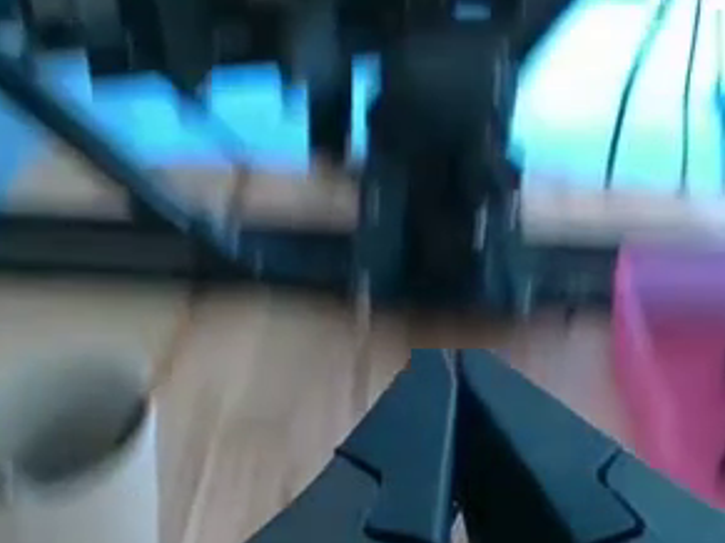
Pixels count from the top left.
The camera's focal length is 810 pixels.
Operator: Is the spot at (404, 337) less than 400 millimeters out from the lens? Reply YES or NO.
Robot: NO
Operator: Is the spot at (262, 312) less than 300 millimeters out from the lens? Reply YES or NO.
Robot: NO
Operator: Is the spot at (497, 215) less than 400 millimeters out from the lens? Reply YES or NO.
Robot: NO
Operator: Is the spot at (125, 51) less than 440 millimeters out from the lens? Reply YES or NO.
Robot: YES
